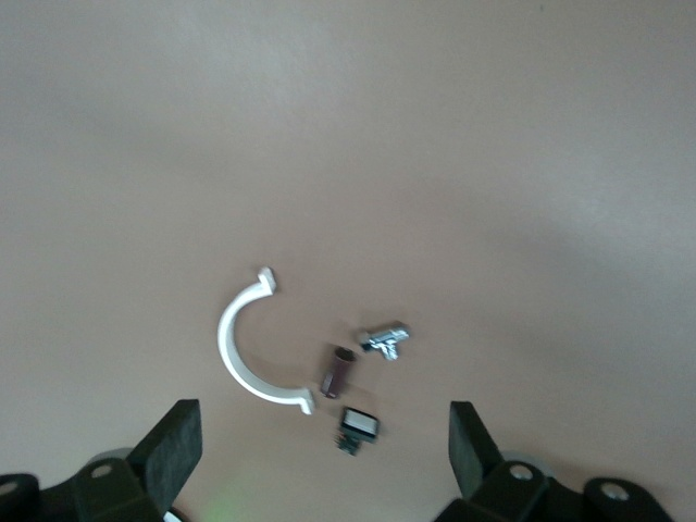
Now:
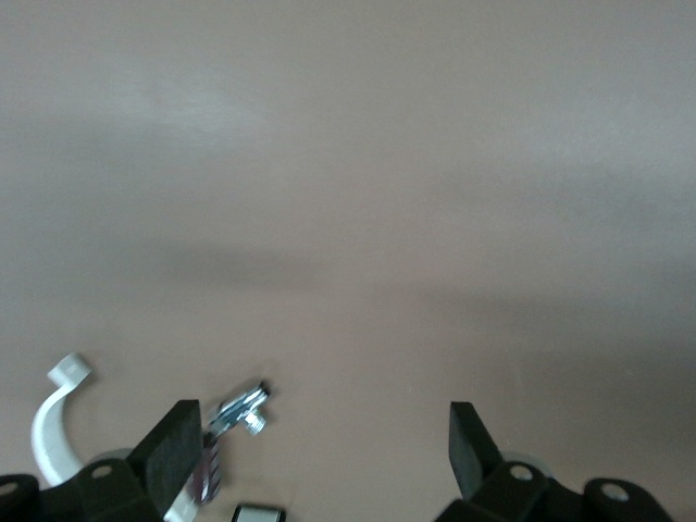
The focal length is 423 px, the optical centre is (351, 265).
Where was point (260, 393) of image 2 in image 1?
[403, 332]
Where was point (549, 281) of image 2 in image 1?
[623, 310]
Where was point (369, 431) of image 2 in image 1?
[463, 378]
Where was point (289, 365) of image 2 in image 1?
[427, 319]
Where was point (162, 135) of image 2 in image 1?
[405, 138]
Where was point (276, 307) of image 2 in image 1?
[435, 277]
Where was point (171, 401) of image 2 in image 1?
[328, 322]
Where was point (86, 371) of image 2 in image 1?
[274, 285]
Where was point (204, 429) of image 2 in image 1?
[349, 348]
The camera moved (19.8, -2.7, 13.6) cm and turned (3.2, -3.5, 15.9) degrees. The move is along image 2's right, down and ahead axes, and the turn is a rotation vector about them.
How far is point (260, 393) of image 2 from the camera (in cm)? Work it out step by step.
Same point in image 1: (403, 332)
Lens distortion: small
Without the rotation = (403, 332) rotated by (-3.2, 3.5, -15.9) degrees = (450, 336)
Shift in x = 450 - 260 = 190 px
Pixels from centre = 450 - 351 = 99 px
Depth = (focal length · move right - pixels from centre · move ahead) / shift = (423 · 19.8 - 99 · 13.6) / 190 = (8375.4 - 1346.4) / 190 = 7029 / 190 = 37.0 cm
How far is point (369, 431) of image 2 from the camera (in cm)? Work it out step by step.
Same point in image 1: (463, 378)
Lens distortion: small
Without the rotation = (463, 378) rotated by (-3.2, 3.5, -15.9) degrees = (524, 366)
Shift in x = 524 - 369 = 155 px
Pixels from centre = 524 - 351 = 173 px
Depth = (focal length · move right - pixels from centre · move ahead) / shift = (423 · 19.8 - 173 · 13.6) / 155 = (8375.4 - 2352.8) / 155 = 6022.6 / 155 = 38.9 cm
